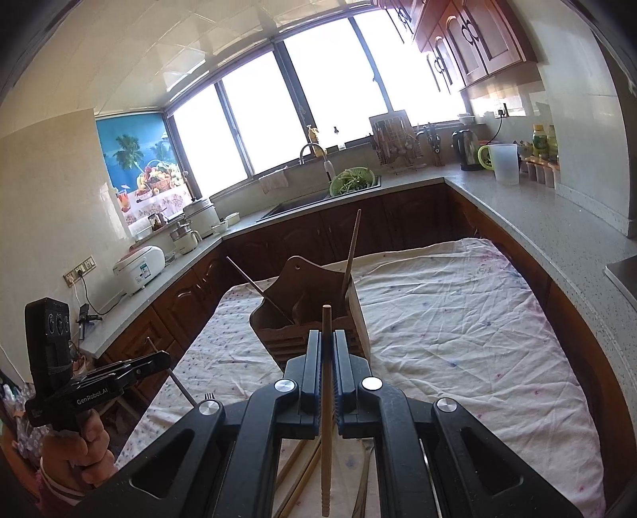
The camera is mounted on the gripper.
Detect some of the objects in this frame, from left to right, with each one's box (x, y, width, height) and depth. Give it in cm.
white rice cooker: [113, 246, 52, 48]; 111.8 cm
white rice cooker: [183, 198, 38, 40]; 174.9 cm
brown utensil holder: [250, 256, 120, 115]; 36.7 cm
white towel: [259, 168, 30, 26]; 184.6 cm
yellow bottle: [307, 125, 16, 32]; 162.5 cm
green colander: [329, 167, 47, 30]; 148.7 cm
black electric kettle: [452, 129, 32, 42]; 101.2 cm
clear plastic pitcher: [477, 143, 42, 42]; 68.9 cm

